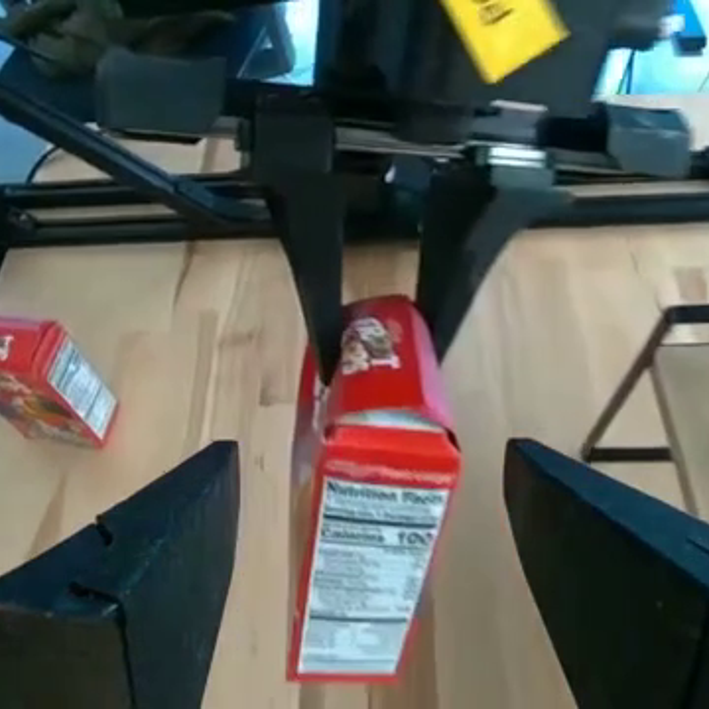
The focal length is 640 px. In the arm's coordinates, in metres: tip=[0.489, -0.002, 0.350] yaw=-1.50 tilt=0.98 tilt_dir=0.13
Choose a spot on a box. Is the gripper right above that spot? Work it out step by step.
Box: at (371, 516)
Spot straight below the gripper: (387, 631)
Offset right in the picture ~ -0.003 m
Offset up in the picture ~ 0.022 m
Picture right, in the arm's axes = (cos(yaw), sin(yaw)) = (cos(-1.50), sin(-1.50)) = (0.071, -0.997)
Picture up, in the arm's axes = (-sin(yaw), cos(yaw)) = (0.997, 0.071)
Move = offset right * picture right + offset up * picture up = -0.003 * (0.071, -0.997) + 0.022 * (0.997, 0.071) = (0.022, 0.005) m
Goal = tip + move = (0.489, -0.002) + (0.022, 0.005) = (0.511, 0.003) m
Length of the move = sqrt(0.022**2 + 0.005**2) = 0.023 m
Lined up (within 0.02 m)? 0.023 >= 0.02, so no
